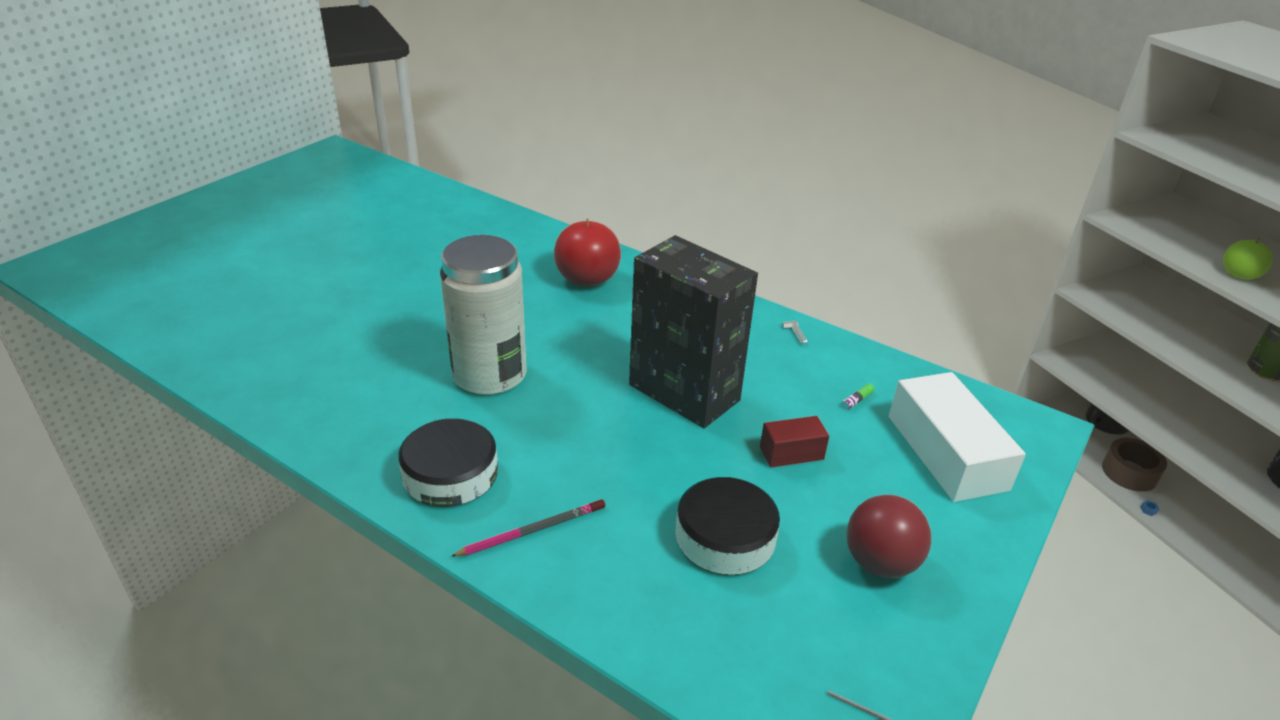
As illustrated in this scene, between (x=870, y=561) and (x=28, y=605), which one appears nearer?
(x=870, y=561)

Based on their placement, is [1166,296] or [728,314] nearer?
[728,314]

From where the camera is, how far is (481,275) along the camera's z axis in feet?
2.624

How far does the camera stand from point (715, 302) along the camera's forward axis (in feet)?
2.528

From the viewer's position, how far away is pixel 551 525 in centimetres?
74.8

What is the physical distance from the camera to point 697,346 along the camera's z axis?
2.662 feet

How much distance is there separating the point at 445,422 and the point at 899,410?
43.5 cm

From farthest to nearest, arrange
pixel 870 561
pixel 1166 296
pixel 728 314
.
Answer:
pixel 1166 296 → pixel 728 314 → pixel 870 561

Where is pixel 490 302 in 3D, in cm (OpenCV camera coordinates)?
(-13.9, -5.3, 81.6)

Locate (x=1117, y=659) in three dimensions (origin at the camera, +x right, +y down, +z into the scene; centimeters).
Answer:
(76.5, 48.0, 140.8)

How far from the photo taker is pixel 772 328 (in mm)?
1001

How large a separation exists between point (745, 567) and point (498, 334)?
1.051 feet

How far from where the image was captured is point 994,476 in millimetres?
785

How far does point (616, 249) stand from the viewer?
3.368ft

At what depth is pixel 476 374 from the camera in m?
0.865

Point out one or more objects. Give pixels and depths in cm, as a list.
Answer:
- can [448,462]: 75.9 cm
- box [690,328]: 80.7 cm

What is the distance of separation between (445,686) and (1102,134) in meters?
2.988

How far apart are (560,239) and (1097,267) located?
47.17 inches
